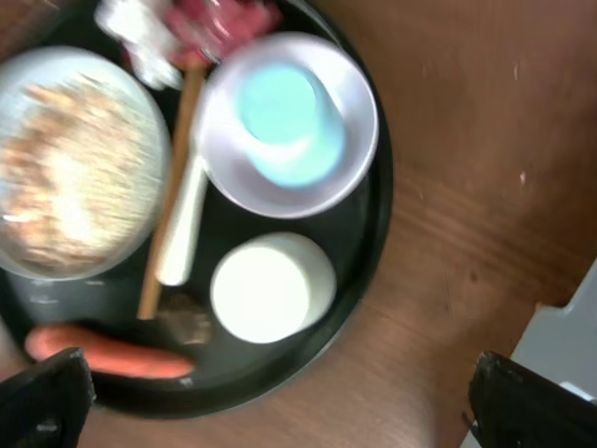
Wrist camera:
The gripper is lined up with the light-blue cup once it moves 5 mm right and 30 mm up.
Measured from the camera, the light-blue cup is 230 mm away.
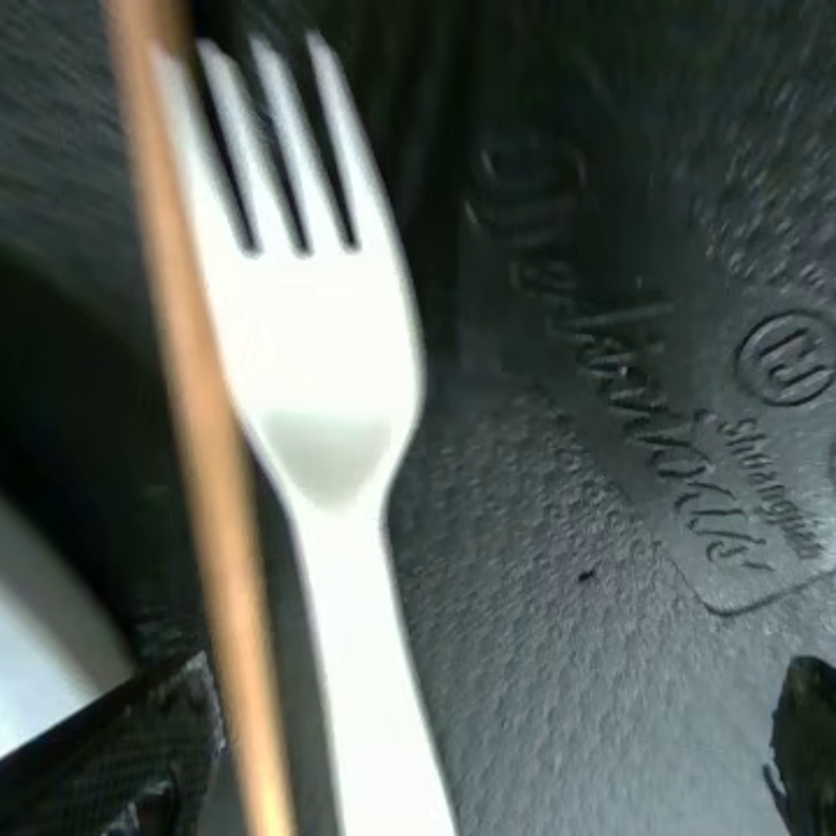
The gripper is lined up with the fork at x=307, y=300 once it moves 24 mm left and 45 mm up.
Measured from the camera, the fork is 95 mm away.
